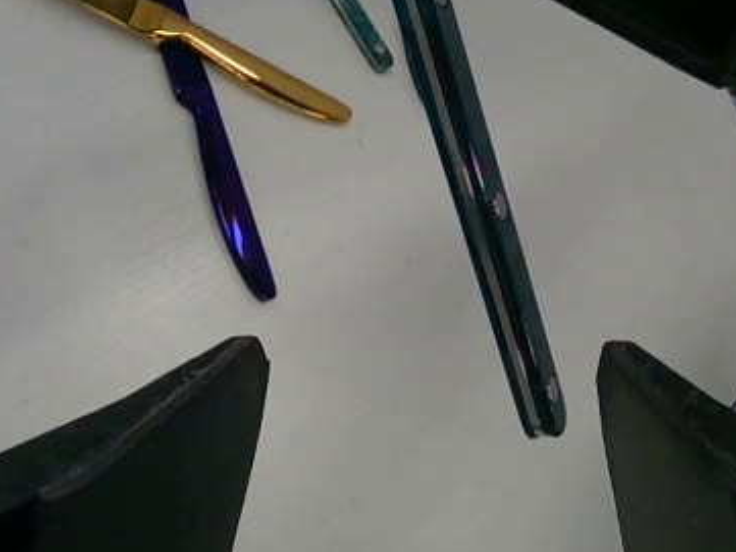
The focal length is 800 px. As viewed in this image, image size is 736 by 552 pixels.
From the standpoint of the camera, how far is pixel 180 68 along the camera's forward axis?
1.231 ft

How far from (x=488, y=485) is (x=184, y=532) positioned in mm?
324

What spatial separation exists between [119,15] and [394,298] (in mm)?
183

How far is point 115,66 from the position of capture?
0.36m

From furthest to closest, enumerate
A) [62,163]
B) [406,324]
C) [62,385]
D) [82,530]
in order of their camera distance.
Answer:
[406,324]
[62,163]
[62,385]
[82,530]

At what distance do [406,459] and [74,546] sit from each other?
320 mm

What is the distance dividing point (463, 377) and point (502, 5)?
25.6 cm

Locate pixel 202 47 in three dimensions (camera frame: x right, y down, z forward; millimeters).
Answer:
(-76, -107, 381)

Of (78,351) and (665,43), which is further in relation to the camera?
(78,351)

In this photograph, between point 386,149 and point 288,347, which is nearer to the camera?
point 288,347

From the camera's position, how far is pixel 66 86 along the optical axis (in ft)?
1.15

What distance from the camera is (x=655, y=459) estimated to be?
10.4cm

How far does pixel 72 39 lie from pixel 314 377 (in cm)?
18.2

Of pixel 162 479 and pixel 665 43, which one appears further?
pixel 665 43

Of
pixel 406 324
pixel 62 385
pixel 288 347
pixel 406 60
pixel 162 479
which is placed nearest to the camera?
pixel 162 479

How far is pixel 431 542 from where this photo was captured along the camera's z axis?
38.8 cm

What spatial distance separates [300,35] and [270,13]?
19 millimetres

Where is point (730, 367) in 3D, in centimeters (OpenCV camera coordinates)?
(26.7, 6.8, 56.0)

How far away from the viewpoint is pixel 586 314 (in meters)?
0.49

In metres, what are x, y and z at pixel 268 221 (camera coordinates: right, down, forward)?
(-0.046, -0.026, 0.386)

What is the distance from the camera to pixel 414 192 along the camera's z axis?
0.44 meters

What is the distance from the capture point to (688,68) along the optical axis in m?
0.12

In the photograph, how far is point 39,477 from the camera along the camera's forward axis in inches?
3.37
